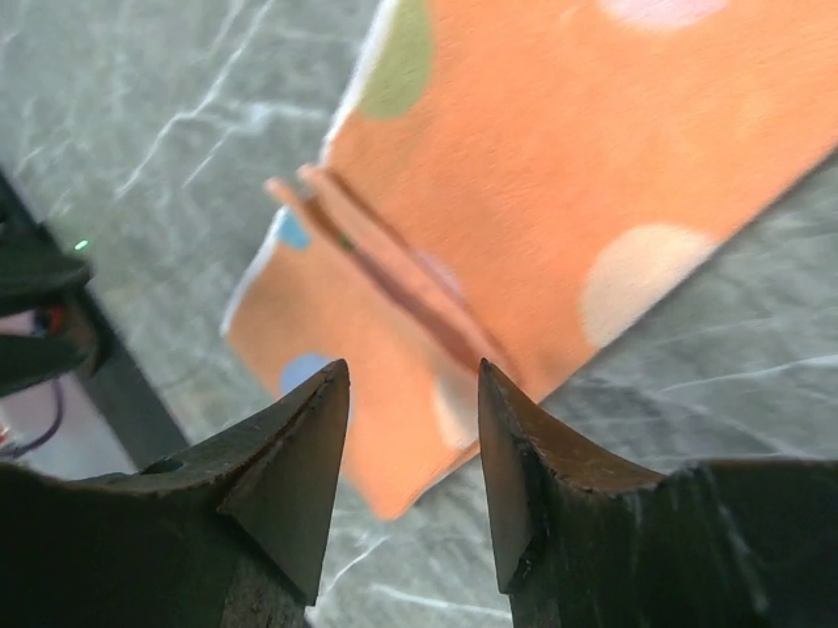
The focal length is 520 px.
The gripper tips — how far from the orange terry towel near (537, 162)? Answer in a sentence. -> The separation between the fingertips and the orange terry towel near (537, 162) measures 73 millimetres.
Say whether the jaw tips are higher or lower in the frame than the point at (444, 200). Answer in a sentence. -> In the frame, the jaw tips appear lower than the point at (444, 200).
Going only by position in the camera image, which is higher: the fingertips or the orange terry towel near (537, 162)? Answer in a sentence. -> The orange terry towel near (537, 162) is higher in the camera image.
